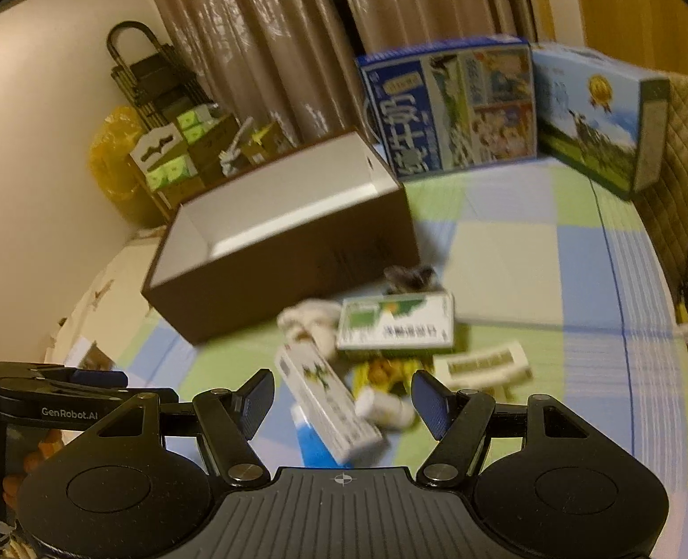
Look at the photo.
Question: Can you estimate how far the yellow packet at [383, 371] is from the green-and-white box at [395, 324]? Measure in millimeters. A rough figure will do.
Answer: 46 millimetres

Question: How far is pixel [84, 307] from me, looking through this camera? Measure in millimeters. A rough figure will do.
Answer: 1302 millimetres

Question: So how far is pixel [195, 238] from the small white bottle at [385, 409]? Measure in millimeters. A rough figure will do.
Answer: 480 millimetres

Question: Checking: how far is the green-and-white box at [395, 324] from my camera right now? Measure in millimeters. A rough figure will do.
Answer: 317 millimetres

